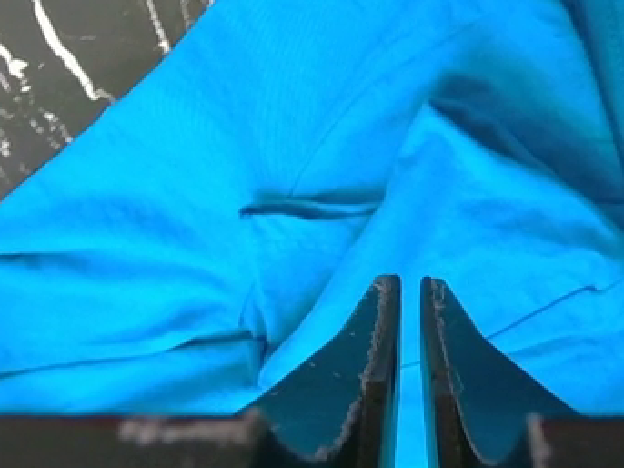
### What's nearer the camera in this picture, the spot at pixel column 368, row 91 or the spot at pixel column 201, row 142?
spot at pixel column 368, row 91

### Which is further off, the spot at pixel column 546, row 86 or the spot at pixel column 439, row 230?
spot at pixel column 439, row 230

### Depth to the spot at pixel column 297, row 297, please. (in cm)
30.1

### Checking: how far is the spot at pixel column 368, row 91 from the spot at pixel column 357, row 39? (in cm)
1.8

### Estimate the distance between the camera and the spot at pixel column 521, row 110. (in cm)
20.7

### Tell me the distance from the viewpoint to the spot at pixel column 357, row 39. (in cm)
23.4

